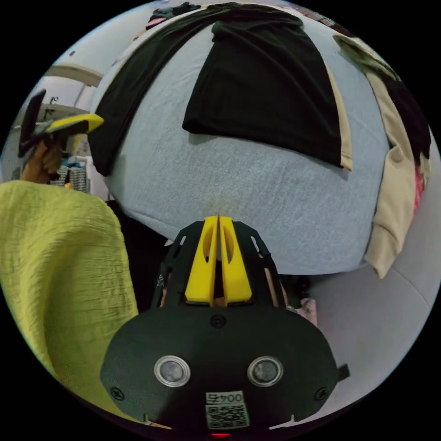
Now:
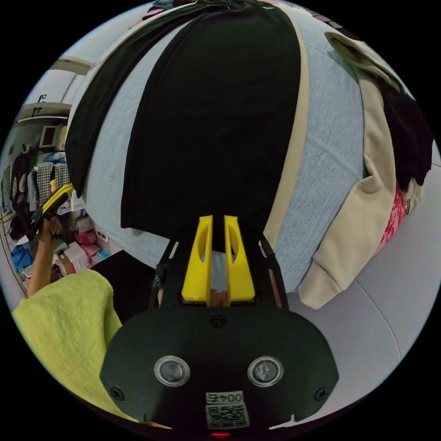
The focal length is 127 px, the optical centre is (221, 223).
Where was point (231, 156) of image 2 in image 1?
[301, 121]
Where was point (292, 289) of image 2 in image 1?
[357, 263]
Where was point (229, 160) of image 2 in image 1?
[301, 124]
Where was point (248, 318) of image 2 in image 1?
on the gripper
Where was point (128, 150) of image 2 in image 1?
[188, 111]
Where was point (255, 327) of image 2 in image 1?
on the gripper
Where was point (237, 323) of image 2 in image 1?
on the gripper
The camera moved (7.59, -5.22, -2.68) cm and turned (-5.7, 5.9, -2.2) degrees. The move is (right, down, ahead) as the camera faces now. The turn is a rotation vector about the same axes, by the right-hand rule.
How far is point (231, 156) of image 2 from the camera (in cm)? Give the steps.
Match in image 1: (301, 121)
Lens distortion: too large to triangulate
Depth by eye ≈ 12.5 cm
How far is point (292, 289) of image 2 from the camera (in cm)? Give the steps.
Match in image 1: (357, 263)
Lens distortion: too large to triangulate
Depth by eye ≈ 17.2 cm
